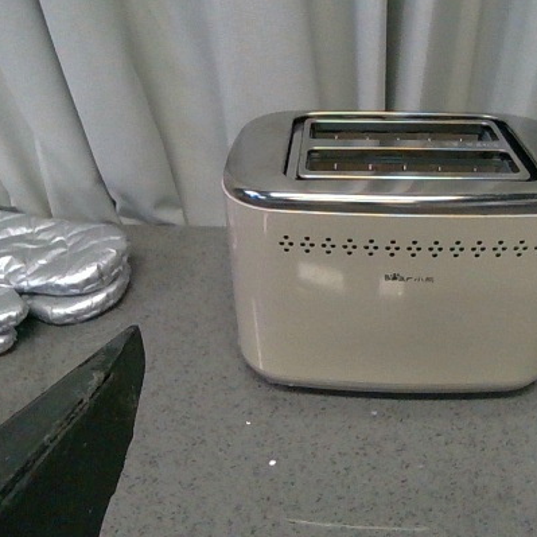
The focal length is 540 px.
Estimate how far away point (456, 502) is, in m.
0.341
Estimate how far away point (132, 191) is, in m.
0.603
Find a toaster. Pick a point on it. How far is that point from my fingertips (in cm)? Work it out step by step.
Where the fingertips would meet: at (352, 340), depth ≈ 10.0 cm
Toaster: at (407, 246), depth ≈ 33.5 cm
Forward = object depth - fingertip depth = 33.5 - 10.0 = 23.5 cm
Right of the fingertips ≈ 5.3 cm
Down from the fingertips ≈ -0.6 cm
Total distance = √(forward² + right² + down²) = √(23.5² + 5.3² + (-0.6)²) = 24.1 cm
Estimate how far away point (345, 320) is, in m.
0.369
